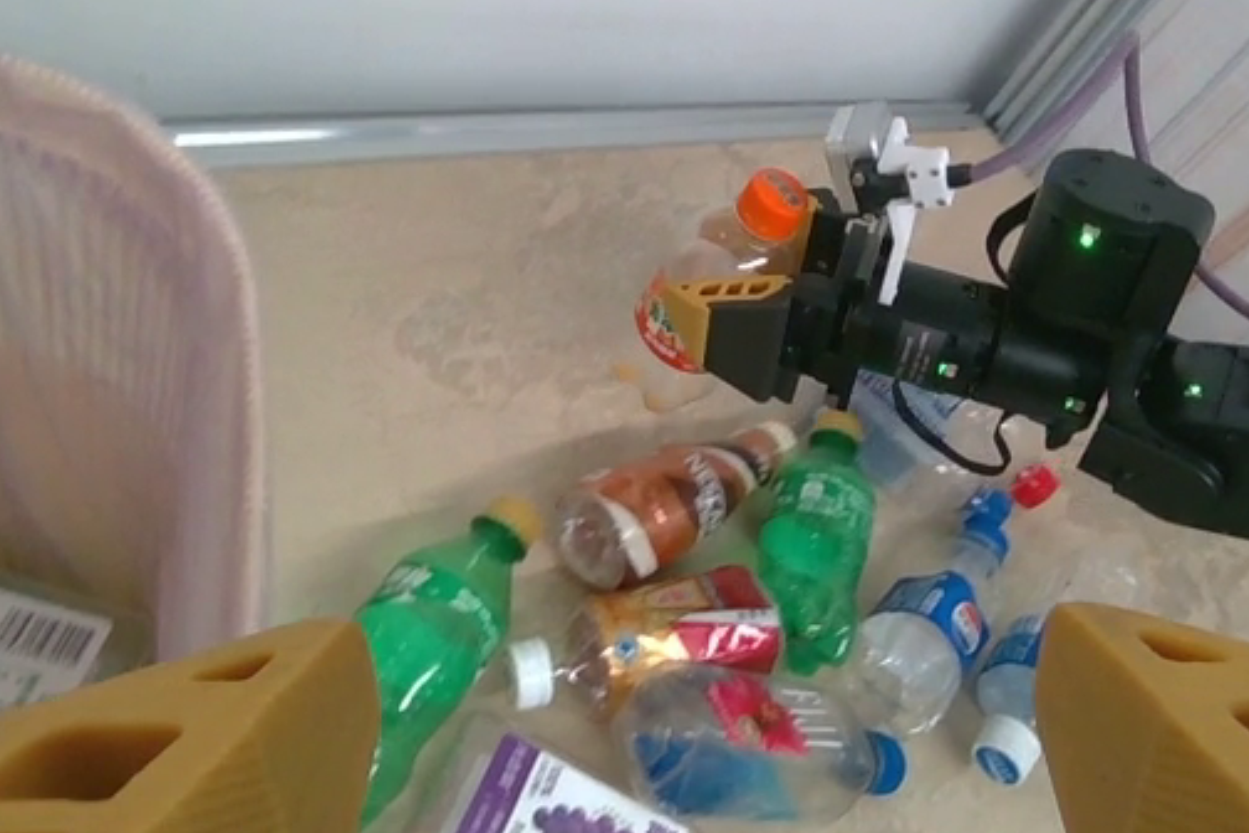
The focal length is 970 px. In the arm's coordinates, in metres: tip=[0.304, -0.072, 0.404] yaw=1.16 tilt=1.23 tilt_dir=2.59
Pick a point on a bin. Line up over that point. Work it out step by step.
Bin: pixel (85, 415)
Where the gripper would land: below the image
Offset right in the image ≈ -0.114 m
Offset up in the image ≈ 0.123 m
Image right, in the arm's axes = (cos(yaw), sin(yaw)) = (cos(1.16), sin(1.16)) = (0.399, 0.917)
Image up, in the arm's axes = (-sin(yaw), cos(yaw)) = (-0.917, 0.399)
Move = offset right × image right + offset up × image up = -0.114 × (0.399, 0.917) + 0.123 × (-0.917, 0.399) = (-0.158, -0.055) m
New position = tip + move = (0.304, -0.072) + (-0.158, -0.055) = (0.146, -0.127) m
Distance to move = √((-0.158)² + (-0.055)²) = 0.167 m
Already lined up (within 0.02 m)? 0.167 ≥ 0.02, so no
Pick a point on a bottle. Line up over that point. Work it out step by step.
Bottle: pixel (437, 616)
Where the gripper would land: below the image
Offset right in the image ≈ 0.011 m
Offset up in the image ≈ 0.145 m
Image right, in the arm's axes = (cos(yaw), sin(yaw)) = (cos(1.16), sin(1.16)) = (0.399, 0.917)
Image up, in the arm's axes = (-sin(yaw), cos(yaw)) = (-0.917, 0.399)
Move = offset right × image right + offset up × image up = 0.011 × (0.399, 0.917) + 0.145 × (-0.917, 0.399) = (-0.129, 0.068) m
New position = tip + move = (0.304, -0.072) + (-0.129, 0.068) = (0.175, -0.004) m
Distance to move = √((-0.129)² + 0.068²) = 0.146 m
Already lined up (within 0.02 m)? 0.146 ≥ 0.02, so no
